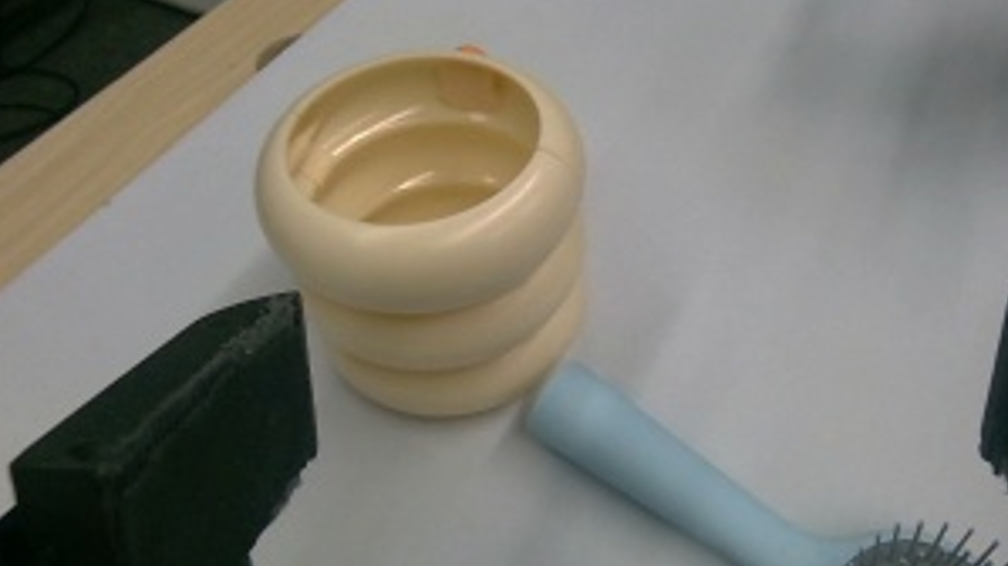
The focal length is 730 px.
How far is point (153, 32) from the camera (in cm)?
160.2
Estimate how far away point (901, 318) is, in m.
0.304
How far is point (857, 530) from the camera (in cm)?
25.1
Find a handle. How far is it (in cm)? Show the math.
Location: (591, 422)
Opposite edges: (544, 392), (802, 564)
Size in the image = √((802 - 544)² + (564 - 392)²) = 310 px
Physical size ≈ 9.9 cm
Depth = focal length × physical size / size in the image = 730 × 9.9 / 310 = 23.3 cm
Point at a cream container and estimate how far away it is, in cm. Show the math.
Location: (423, 160)
Opposite edges: (419, 55), (419, 412)
Size in the image = 412 - 55 = 357 px
Physical size ≈ 12.5 cm
Depth = focal length × physical size / size in the image = 730 × 12.5 / 357 = 25.6 cm
